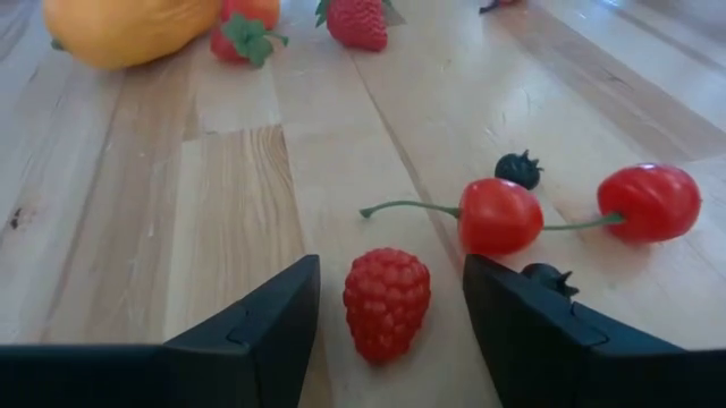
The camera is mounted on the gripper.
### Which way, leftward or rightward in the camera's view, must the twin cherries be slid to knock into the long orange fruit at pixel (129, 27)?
leftward

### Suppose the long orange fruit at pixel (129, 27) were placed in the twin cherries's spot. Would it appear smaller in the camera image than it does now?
no

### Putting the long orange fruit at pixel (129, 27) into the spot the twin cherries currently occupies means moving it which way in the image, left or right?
right

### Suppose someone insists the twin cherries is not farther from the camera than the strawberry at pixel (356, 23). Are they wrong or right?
right

